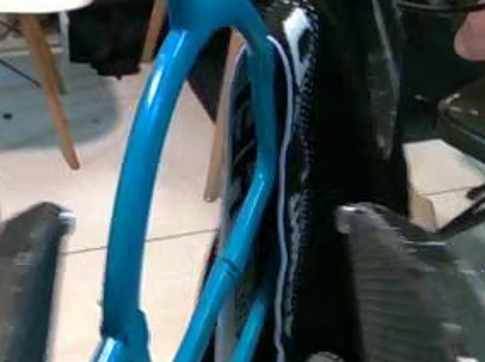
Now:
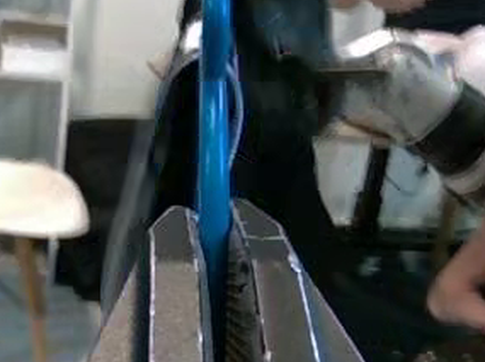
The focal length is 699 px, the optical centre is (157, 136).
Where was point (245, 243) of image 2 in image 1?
on the gripper
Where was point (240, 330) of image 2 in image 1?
on the gripper
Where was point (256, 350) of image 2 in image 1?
on the gripper
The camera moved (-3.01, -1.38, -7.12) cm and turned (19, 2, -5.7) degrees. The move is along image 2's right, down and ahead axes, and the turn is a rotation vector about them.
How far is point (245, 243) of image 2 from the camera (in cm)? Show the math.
In image 1: it moves with the camera, so can't triangulate
Depth: about 9.0 cm
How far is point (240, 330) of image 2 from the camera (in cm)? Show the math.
In image 1: it moves with the camera, so can't triangulate
Depth: about 8.1 cm
